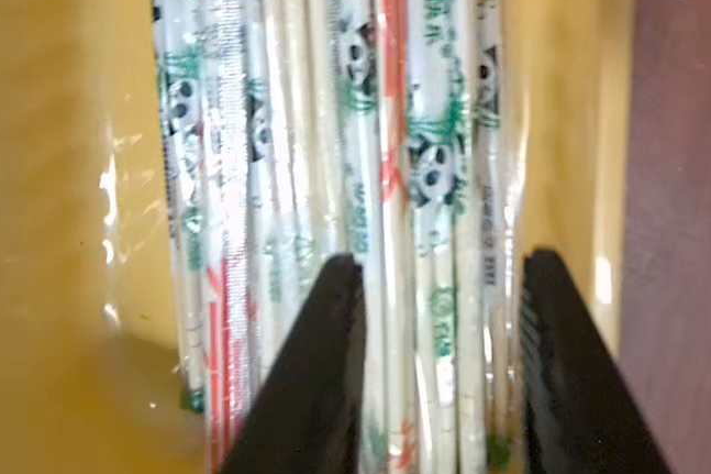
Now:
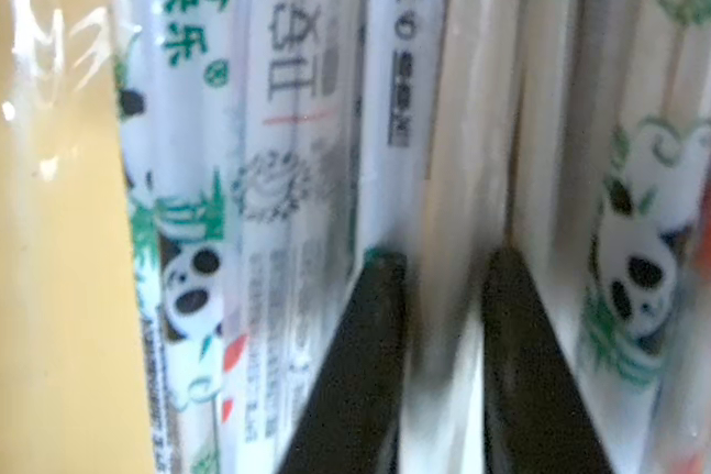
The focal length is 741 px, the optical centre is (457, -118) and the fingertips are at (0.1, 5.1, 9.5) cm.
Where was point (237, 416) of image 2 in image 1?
[204, 174]
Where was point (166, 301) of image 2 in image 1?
[169, 111]
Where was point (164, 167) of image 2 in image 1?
[169, 40]
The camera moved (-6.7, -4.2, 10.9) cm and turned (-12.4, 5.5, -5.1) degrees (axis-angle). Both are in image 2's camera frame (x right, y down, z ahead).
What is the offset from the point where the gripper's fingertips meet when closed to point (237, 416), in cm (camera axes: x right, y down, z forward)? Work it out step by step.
Same point in image 1: (204, 174)
Lens distortion: small
With the camera's turn undone = (204, 174) rotated by (12.4, -5.5, 5.1) degrees = (121, -17)
Disparity in y = -17 − 416 = -433 px
Pixels from centre = -17 − (-118) = 101 px
Depth = (focal length × move down − pixels from centre × move ahead) / disparity = (741 × (-4.2) − 101 × 10.9) / (-433) = (-3112.2 − 1100.9) / (-433) = -4213.1 / (-433) = 9.7 cm
Right of the camera ≈ -2.9 cm
Down from the camera ≈ 6.5 cm
Offset = (right, down, depth) − fingertips = (-2.9, 6.5, 9.7) − (0.1, 5.1, 9.5) = (-3.0, 1.4, 0.2) cm
Is that point where the fingertips would close? maybe
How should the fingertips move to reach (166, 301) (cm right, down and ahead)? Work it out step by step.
Same point in image 1: (169, 111)
Lens distortion: small
With the camera's turn undone = (169, 111) rotated by (12.4, -5.5, 5.1) degrees = (84, -79)
Disparity in y = -79 − 301 = -380 px
Pixels from centre = -79 − (-118) = 39 px
Depth = (focal length × move down − pixels from centre × move ahead) / disparity = (741 × (-4.2) − 39 × 10.9) / (-380) = (-3112.2 − 425.1) / (-380) = -3537.3 / (-380) = 9.3 cm
Right of the camera ≈ -3.7 cm
Down from the camera ≈ 4.9 cm
Offset = (right, down, depth) − fingertips = (-3.7, 4.9, 9.3) − (0.1, 5.1, 9.5) = (-3.8, -0.2, -0.2) cm
Is that point where the fingertips would close? maybe
